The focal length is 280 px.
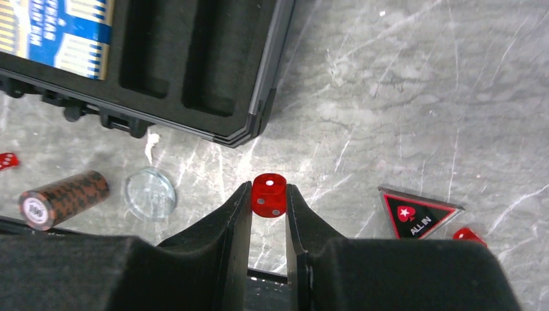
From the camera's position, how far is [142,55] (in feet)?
0.714

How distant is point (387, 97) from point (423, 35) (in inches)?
2.04

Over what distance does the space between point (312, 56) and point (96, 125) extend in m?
0.238

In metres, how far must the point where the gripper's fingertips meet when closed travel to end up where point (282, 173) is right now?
0.116

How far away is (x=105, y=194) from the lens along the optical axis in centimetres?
31.2

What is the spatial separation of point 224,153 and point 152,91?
3.38 inches

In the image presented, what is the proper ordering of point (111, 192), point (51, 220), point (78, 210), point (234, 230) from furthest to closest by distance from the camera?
point (111, 192), point (78, 210), point (51, 220), point (234, 230)

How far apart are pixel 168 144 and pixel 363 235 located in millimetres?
212

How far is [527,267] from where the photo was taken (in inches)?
9.34

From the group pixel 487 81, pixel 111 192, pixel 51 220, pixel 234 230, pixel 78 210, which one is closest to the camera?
pixel 234 230

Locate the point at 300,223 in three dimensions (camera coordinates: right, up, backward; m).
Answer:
(0.007, -0.022, -0.091)

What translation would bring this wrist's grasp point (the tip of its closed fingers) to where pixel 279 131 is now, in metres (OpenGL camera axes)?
(0.006, 0.040, -0.107)

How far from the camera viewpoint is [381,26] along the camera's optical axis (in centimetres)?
21.8

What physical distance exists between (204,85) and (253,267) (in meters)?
0.194

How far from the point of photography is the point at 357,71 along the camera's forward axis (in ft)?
0.754

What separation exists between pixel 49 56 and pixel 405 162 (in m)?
0.289

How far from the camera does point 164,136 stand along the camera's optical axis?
0.283 meters

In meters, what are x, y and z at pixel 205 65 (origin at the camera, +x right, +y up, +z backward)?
(-0.056, 0.067, -0.213)

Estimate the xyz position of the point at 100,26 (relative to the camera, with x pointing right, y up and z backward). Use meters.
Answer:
(-0.124, 0.089, -0.193)

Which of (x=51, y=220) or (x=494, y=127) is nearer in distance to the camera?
(x=494, y=127)

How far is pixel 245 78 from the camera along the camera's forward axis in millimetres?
190

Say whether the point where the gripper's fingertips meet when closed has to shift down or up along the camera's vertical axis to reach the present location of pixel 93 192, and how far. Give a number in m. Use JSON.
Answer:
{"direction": "down", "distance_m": 0.022}

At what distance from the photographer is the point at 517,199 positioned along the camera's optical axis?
226 mm

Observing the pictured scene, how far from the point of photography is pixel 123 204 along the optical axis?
0.317 meters

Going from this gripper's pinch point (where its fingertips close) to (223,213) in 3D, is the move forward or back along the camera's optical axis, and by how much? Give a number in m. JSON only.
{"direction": "back", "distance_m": 0.051}

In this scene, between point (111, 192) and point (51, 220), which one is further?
point (111, 192)

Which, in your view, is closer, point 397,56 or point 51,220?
point 397,56
